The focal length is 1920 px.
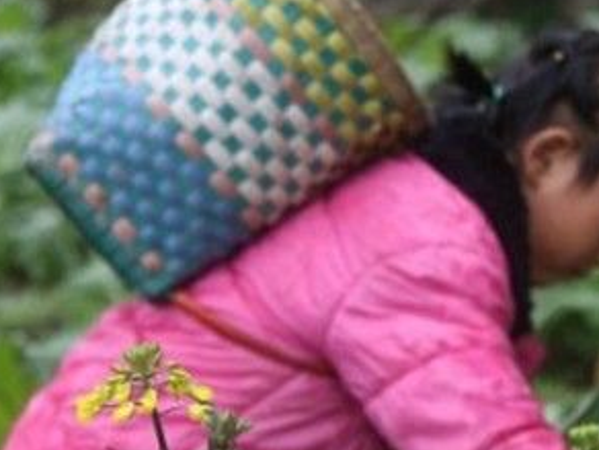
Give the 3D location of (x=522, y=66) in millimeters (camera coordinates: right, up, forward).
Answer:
(319, 226, 2755)

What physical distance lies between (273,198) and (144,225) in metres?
0.18

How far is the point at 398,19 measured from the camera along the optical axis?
888 cm

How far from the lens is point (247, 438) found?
8.30 ft

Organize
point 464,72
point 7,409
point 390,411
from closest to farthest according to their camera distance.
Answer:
point 390,411
point 464,72
point 7,409

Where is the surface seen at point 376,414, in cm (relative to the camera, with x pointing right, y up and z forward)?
(9, -23, 235)

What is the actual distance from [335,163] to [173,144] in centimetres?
22

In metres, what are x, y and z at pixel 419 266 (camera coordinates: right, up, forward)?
(0.15, -0.05, 2.41)

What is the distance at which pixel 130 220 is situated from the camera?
101 inches

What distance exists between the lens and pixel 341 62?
8.33 ft

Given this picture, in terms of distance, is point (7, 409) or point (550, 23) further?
point (550, 23)

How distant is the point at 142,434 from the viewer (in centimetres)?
251

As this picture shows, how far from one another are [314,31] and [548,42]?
41 centimetres

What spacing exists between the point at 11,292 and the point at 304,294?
3.32 m

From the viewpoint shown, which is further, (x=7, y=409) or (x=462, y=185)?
(x=7, y=409)

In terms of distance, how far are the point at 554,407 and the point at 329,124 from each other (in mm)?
1347

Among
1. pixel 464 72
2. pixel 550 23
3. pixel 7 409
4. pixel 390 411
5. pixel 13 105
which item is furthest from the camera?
pixel 550 23

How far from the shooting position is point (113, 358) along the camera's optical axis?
2.65m

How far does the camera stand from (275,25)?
252 cm

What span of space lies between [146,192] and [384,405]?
1.49 feet

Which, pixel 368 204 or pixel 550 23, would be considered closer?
pixel 368 204

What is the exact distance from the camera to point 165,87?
2.52m

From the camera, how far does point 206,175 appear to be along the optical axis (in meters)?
2.54
